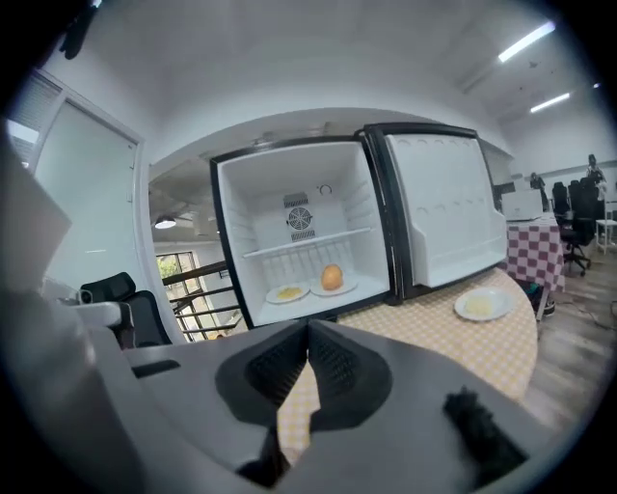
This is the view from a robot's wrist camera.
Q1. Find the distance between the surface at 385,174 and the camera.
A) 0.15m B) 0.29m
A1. B

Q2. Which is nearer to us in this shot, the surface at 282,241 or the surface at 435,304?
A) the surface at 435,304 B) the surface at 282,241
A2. A

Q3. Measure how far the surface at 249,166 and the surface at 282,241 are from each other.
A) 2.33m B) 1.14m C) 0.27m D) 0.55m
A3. C

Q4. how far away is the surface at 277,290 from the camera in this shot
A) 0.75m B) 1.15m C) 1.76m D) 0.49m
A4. D

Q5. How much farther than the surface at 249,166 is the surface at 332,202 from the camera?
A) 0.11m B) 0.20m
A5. B

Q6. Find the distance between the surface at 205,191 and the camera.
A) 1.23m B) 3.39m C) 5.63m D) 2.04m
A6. B

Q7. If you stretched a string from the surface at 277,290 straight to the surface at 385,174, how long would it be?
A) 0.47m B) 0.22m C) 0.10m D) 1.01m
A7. A

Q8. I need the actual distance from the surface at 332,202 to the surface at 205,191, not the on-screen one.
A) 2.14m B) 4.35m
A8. B

